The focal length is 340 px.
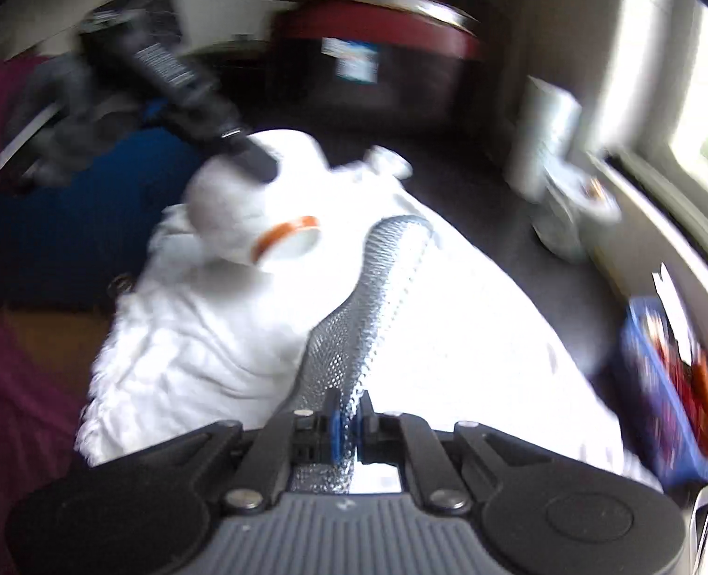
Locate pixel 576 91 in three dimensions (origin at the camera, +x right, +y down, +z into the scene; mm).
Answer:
(331, -300, 380)

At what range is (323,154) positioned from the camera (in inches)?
19.58

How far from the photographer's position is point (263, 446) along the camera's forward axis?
0.234 ft

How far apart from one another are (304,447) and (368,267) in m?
0.084

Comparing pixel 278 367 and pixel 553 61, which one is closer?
pixel 278 367

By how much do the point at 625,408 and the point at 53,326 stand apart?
1.641 m

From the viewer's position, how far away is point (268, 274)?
11.83 inches

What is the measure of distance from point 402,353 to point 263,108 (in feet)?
2.109

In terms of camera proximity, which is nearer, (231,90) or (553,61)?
(553,61)

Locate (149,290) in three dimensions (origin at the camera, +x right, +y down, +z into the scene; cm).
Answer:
(-18.5, 0.0, 27.6)

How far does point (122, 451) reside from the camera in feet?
0.556

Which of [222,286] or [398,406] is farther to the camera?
[222,286]

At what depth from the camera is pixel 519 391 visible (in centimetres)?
23.0

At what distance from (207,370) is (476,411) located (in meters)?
0.189

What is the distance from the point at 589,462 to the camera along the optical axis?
18.3cm

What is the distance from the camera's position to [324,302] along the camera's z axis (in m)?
0.282

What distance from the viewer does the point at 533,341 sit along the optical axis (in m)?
0.267

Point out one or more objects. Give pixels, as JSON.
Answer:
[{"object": "silvery mesh scrubber", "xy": [370, 307]}]
